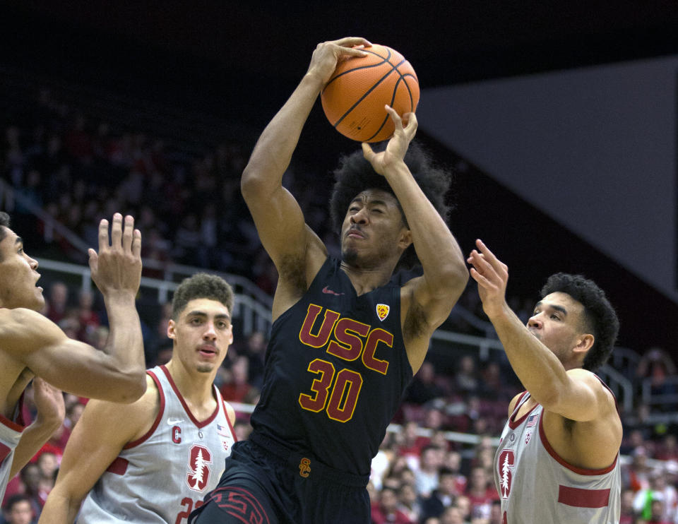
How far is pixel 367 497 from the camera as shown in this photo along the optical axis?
3.53 m

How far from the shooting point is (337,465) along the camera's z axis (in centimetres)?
344

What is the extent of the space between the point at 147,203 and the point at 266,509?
11.7 metres

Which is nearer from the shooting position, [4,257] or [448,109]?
[4,257]

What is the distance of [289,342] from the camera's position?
3527 millimetres

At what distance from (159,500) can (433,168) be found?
2.02 m

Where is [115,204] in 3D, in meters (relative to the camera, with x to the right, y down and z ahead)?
(-3.19, -0.82, 13.14)

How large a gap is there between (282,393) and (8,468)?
1207 mm

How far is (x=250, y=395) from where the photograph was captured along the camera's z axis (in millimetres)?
9781

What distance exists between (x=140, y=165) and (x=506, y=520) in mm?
12015

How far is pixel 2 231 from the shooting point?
366cm

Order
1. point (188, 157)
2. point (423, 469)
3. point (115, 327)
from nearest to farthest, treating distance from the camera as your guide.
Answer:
point (115, 327), point (423, 469), point (188, 157)

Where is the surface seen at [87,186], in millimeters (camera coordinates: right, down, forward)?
(-3682, -1110, 13484)

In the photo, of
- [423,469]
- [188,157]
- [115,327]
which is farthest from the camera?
[188,157]

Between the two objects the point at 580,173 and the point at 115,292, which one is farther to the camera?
the point at 580,173

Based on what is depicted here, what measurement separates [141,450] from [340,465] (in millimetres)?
1349

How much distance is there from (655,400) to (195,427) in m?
13.4

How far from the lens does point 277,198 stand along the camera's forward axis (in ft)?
11.7

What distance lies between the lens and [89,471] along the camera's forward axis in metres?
4.30

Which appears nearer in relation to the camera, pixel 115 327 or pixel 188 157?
pixel 115 327

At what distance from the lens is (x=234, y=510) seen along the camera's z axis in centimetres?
315

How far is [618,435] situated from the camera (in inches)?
155

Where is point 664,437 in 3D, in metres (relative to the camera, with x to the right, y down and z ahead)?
(5.47, 2.95, 15.48)
